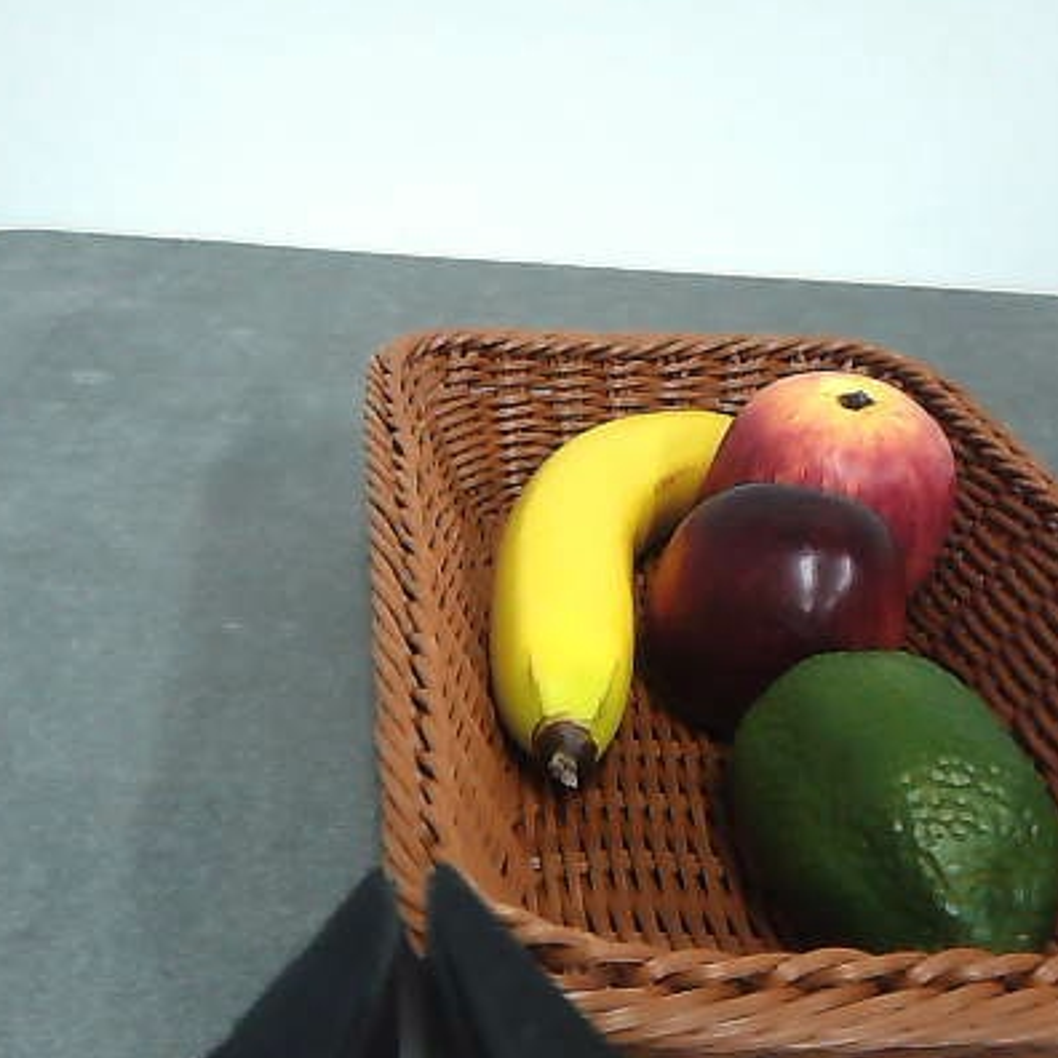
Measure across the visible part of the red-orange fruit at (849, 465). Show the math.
Real size: about 6.5 cm
Edges: (737, 414), (951, 511)
Size in pixels = sqrt((951 - 737)^2 + (511 - 414)^2) = 235 px
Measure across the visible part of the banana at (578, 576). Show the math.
Real size: about 4.3 cm
Edges: (494, 545), (635, 597)
Size in pixels = sqrt((635 - 494)^2 + (597 - 545)^2) = 150 px
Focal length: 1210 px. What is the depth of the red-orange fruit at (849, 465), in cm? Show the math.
Distance = focal length * real size / size in pixels = 1210 * 6.5 / 235 = 33.5 cm
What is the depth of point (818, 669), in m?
0.270
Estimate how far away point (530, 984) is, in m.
0.096
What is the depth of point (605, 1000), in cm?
18.2
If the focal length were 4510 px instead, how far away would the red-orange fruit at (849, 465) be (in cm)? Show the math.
Distance = focal length * real size / size in pixels = 4510 * 6.5 / 235 = 124.7 cm
